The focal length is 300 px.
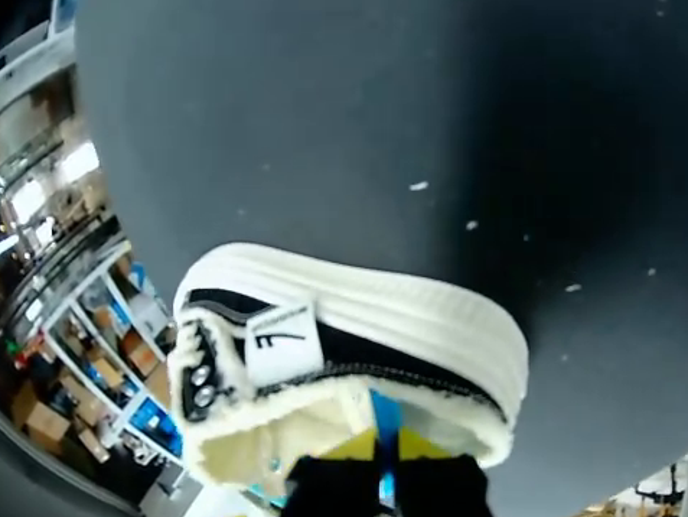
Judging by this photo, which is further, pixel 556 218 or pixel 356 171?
pixel 356 171

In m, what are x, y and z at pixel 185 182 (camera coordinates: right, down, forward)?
(-0.115, -0.058, 0.193)

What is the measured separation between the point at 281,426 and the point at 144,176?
24.5 cm

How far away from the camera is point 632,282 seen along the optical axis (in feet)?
0.224

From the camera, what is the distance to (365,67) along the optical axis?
0.291ft

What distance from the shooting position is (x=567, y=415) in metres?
0.113

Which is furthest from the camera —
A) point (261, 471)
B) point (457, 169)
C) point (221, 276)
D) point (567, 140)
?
point (221, 276)

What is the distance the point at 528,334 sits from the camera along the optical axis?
107 millimetres

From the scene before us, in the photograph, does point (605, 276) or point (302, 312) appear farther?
point (302, 312)

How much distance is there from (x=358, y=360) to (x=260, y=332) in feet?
0.156

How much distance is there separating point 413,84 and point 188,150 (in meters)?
0.151

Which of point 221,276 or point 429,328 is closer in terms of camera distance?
point 429,328

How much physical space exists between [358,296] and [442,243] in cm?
4.1

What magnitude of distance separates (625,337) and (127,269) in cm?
280.8

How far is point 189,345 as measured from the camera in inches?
6.38

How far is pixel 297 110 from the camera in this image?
0.113 meters

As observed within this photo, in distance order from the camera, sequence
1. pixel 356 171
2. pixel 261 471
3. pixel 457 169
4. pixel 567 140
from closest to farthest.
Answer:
1. pixel 567 140
2. pixel 457 169
3. pixel 356 171
4. pixel 261 471

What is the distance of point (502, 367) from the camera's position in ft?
0.307

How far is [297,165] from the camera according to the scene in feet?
0.426

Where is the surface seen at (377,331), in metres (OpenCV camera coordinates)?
(0.012, 0.027, 0.109)

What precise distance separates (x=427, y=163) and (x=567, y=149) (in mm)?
47

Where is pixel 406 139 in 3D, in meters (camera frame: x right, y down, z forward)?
(0.020, -0.041, 0.097)

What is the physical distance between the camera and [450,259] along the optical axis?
0.369 feet
